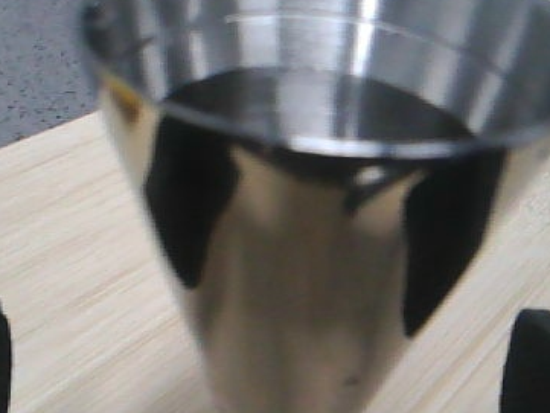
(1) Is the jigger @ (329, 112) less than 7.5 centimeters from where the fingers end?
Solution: yes
